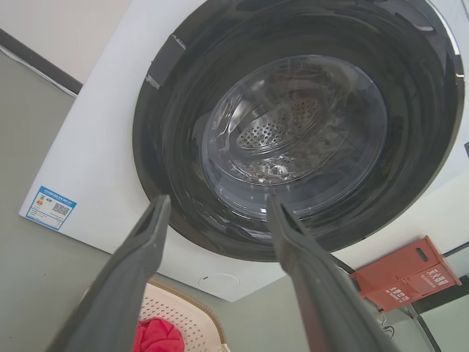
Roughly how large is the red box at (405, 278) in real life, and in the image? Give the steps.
Real span ≈ 39.1 cm
Edges: (367, 298), (444, 260)
Span in pixels = √((444 − 367)² + (298 − 260)²) = 86 px
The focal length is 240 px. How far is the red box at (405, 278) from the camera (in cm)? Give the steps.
Distance from the camera = focal length × real span / span in pixels = 240 × 39.1 / 86 = 109.1 cm
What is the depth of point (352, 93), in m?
0.35
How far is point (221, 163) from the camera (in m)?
0.43
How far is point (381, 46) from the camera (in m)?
0.29
